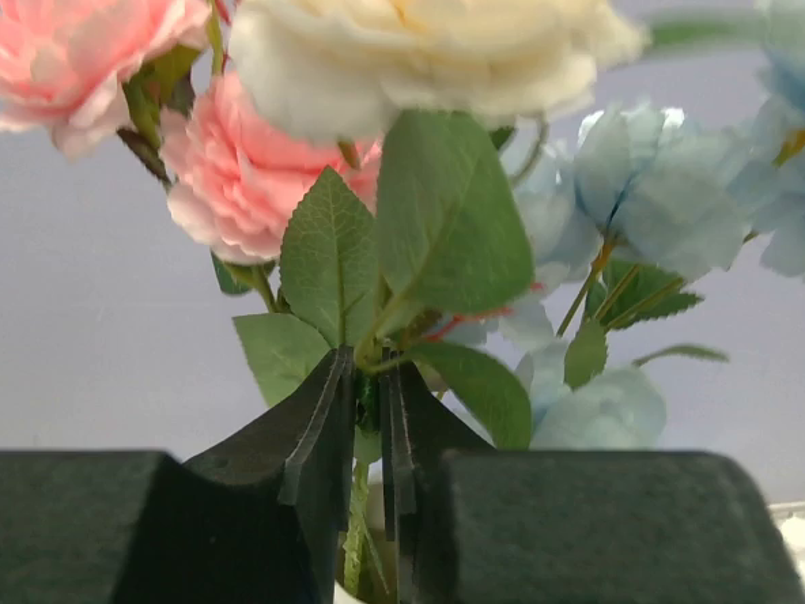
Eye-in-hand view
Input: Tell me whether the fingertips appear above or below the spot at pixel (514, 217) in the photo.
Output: In the photo, the fingertips are below the spot at pixel (514, 217).
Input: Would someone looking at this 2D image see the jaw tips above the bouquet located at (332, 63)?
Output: No.
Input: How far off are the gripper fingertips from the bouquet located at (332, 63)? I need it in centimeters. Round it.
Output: 8 cm from the fingertips.
